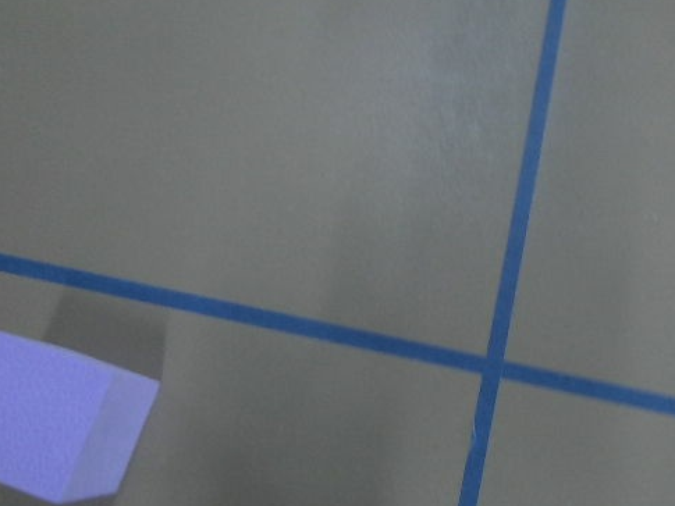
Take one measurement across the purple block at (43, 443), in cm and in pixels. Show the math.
Actual size: about 6.5 cm
Edges: (26, 493), (76, 353)
Apparent size = sqrt((76 - 26)^2 + (493 - 353)^2) = 149 px
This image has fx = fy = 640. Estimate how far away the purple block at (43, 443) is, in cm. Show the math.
Distance = focal length * actual size / apparent size = 640 * 6.5 / 149 = 27.9 cm
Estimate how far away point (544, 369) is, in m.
0.362
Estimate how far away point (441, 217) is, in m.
0.376
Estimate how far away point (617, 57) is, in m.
0.397
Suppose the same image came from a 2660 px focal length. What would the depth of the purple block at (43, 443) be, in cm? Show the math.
Distance = focal length * actual size / apparent size = 2660 * 6.5 / 149 = 116.0 cm
